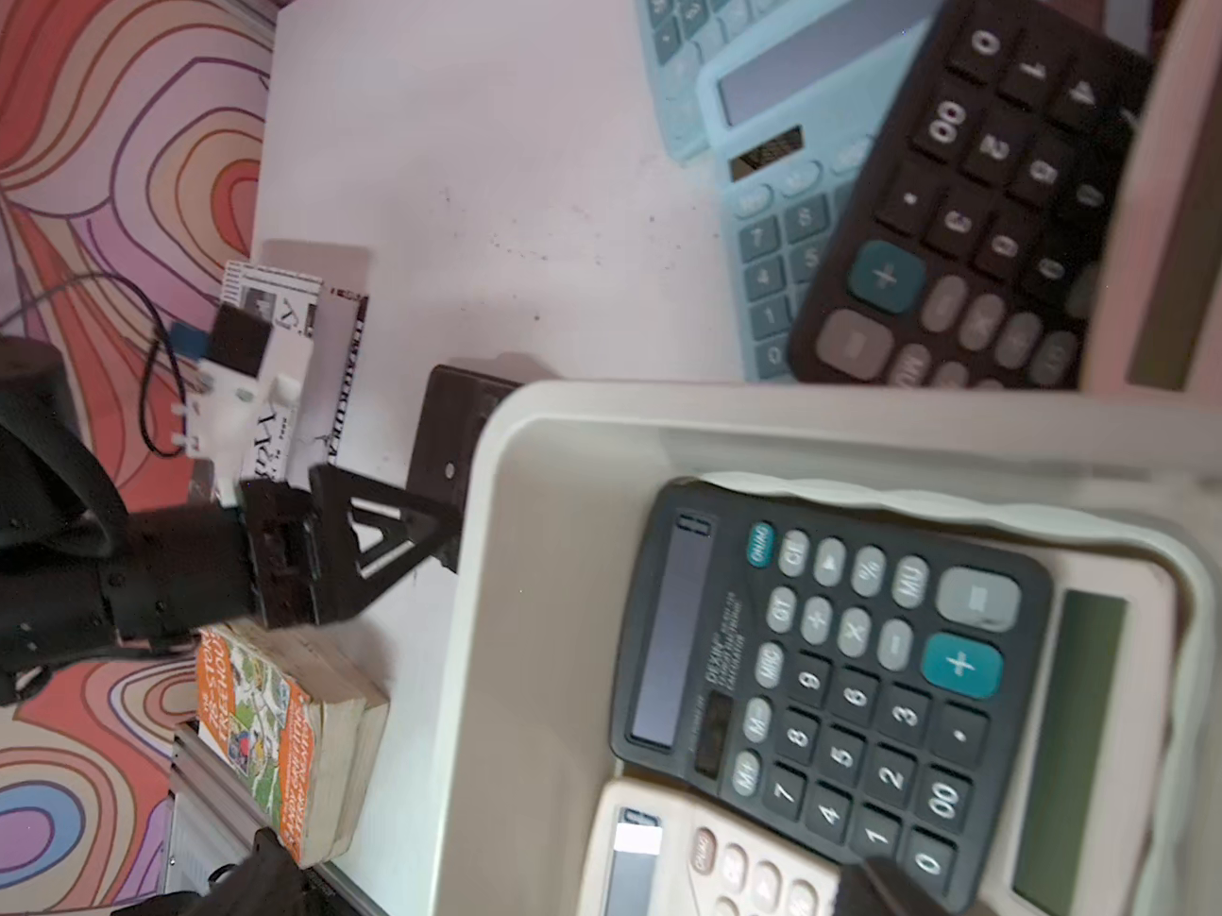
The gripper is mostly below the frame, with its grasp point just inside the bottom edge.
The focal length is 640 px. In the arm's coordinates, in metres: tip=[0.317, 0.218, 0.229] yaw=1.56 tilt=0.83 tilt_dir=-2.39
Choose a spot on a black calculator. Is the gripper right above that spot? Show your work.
Black calculator: pixel (832, 642)
Where the gripper would land: (867, 726)
Gap right in the image: about -0.011 m
Gap up in the image: about 0.027 m
Image right, in the arm's axes = (cos(yaw), sin(yaw)) = (cos(1.56), sin(1.56)) = (0.011, 1.000)
Image up, in the arm's axes = (-sin(yaw), cos(yaw)) = (-1.000, 0.011)
Move = gap right * image right + gap up * image up = -0.011 * (0.011, 1.000) + 0.027 * (-1.000, 0.011) = (-0.027, -0.011) m
Target = tip + move = (0.317, 0.218) + (-0.027, -0.011) = (0.290, 0.207) m
Length of the move = sqrt((-0.027)^2 + (-0.011)^2) = 0.029 m
Lined up (within 0.02 m)? 0.029 >= 0.02, so no
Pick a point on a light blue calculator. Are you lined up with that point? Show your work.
Light blue calculator: pixel (794, 95)
Where the gripper would land: (867, 726)
Gap right in the image: about -0.023 m
Gap up in the image: about 0.248 m
Image right, in the arm's axes = (cos(yaw), sin(yaw)) = (cos(1.56), sin(1.56)) = (0.011, 1.000)
Image up, in the arm's axes = (-sin(yaw), cos(yaw)) = (-1.000, 0.011)
Move = gap right * image right + gap up * image up = -0.023 * (0.011, 1.000) + 0.248 * (-1.000, 0.011) = (-0.248, -0.020) m
Target = tip + move = (0.317, 0.218) + (-0.248, -0.020) = (0.069, 0.198) m
Length of the move = sqrt((-0.248)^2 + (-0.020)^2) = 0.249 m
Lined up (within 0.02 m)? 0.249 >= 0.02, so no
